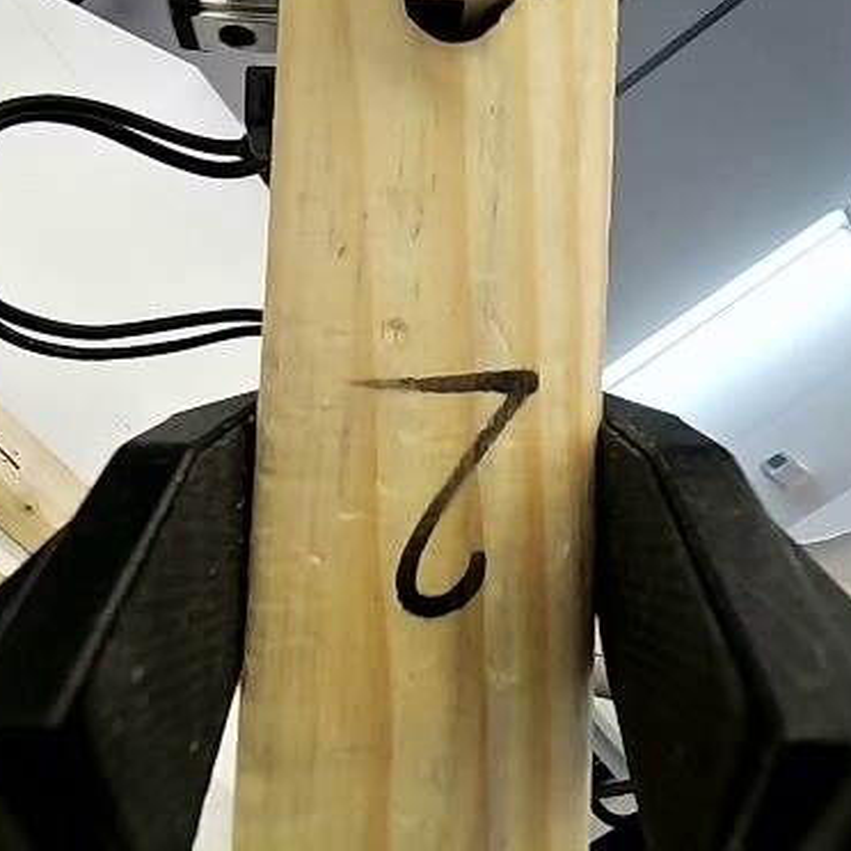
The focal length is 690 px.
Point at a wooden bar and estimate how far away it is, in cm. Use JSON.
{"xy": [412, 719], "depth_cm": 7.7}
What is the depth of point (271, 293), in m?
0.083
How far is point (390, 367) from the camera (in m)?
0.081
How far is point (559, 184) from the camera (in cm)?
8.3
